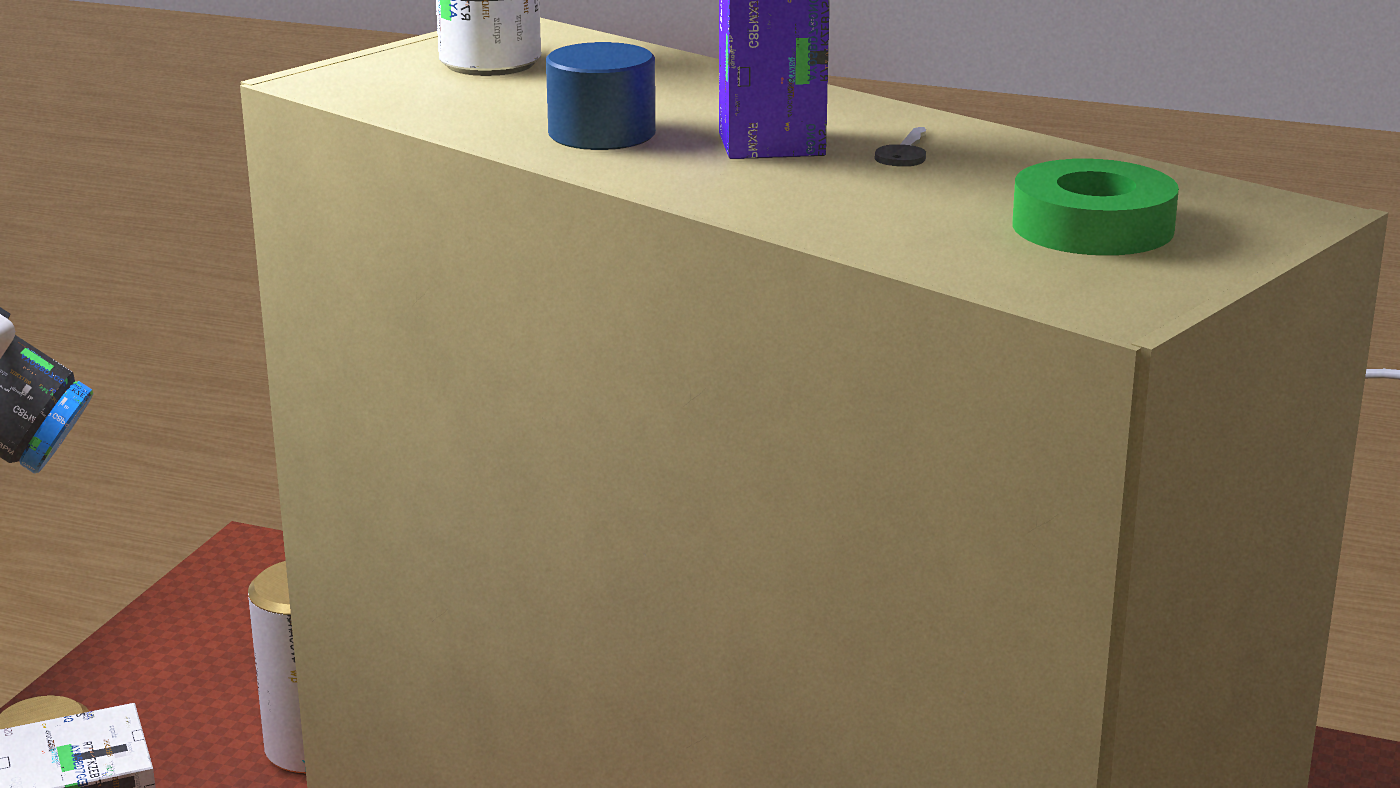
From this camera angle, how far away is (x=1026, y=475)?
79.8 cm

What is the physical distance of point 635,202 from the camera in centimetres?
89.4

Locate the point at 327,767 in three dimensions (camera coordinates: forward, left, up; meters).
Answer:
(1.212, 0.216, -0.216)

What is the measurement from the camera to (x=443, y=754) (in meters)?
1.126

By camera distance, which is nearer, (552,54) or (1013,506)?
(1013,506)

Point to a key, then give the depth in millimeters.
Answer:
(903,151), 947 millimeters

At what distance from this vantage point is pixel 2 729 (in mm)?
1081

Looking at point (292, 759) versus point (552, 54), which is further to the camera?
point (292, 759)

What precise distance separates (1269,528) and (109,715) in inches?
23.57

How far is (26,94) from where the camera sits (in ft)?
18.675

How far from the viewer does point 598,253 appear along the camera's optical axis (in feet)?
3.016

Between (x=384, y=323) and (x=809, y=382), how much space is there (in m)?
0.273

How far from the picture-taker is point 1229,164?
511.5 cm

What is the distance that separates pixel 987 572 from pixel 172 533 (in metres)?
2.748

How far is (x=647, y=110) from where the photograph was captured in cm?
96.4

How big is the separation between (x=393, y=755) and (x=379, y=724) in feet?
0.062

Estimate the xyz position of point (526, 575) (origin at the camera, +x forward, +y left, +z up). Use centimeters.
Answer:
(102.7, 8.5, -8.9)

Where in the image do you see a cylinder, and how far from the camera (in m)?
(601, 95), 0.948 m
